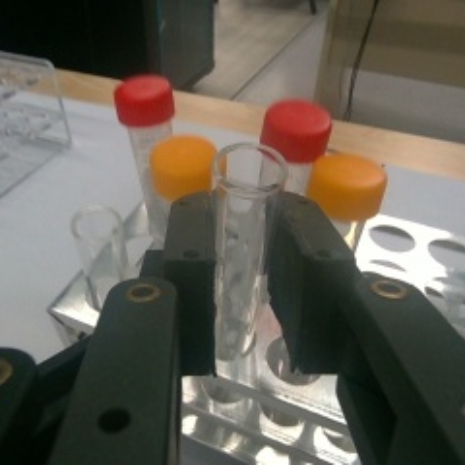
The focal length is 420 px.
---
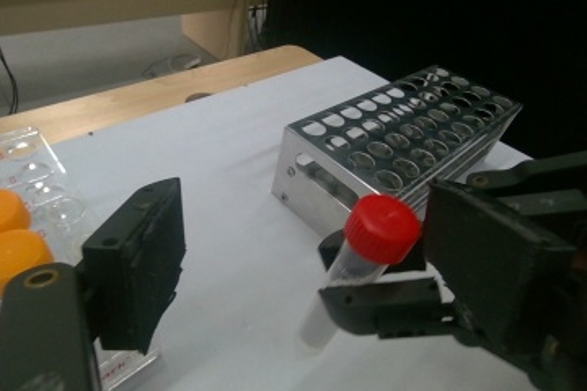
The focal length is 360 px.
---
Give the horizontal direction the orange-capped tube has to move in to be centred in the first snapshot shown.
Left
